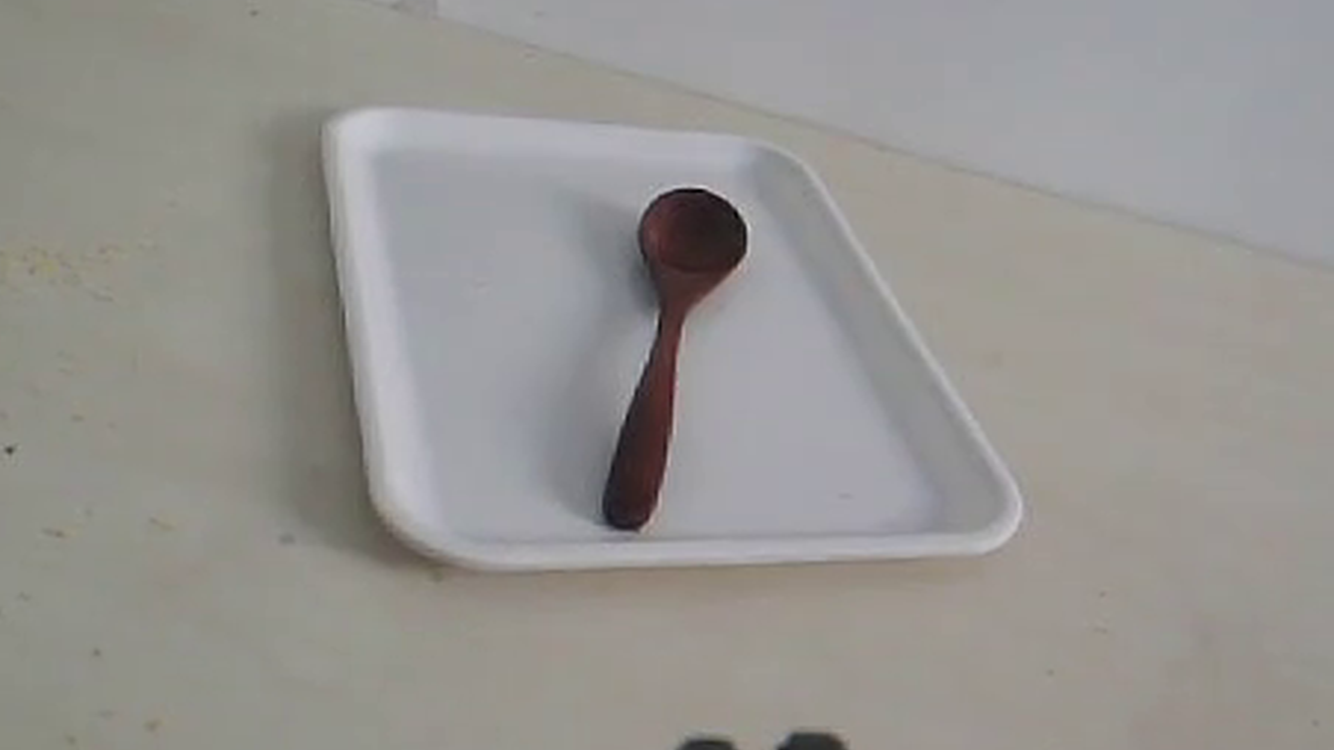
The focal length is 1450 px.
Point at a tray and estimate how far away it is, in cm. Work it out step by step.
Location: (494, 284)
Opposite edges: (348, 342), (906, 327)
Size in pixels = √((906 − 348)² + (342 − 327)²) = 558 px
Real size ≈ 19.4 cm
Depth = focal length × real size ÷ size in pixels = 1450 × 19.4 ÷ 558 = 50.4 cm
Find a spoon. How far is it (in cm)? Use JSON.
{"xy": [692, 234], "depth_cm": 51.8}
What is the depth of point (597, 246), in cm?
53.5
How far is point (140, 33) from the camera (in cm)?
58.7
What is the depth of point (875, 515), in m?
0.442
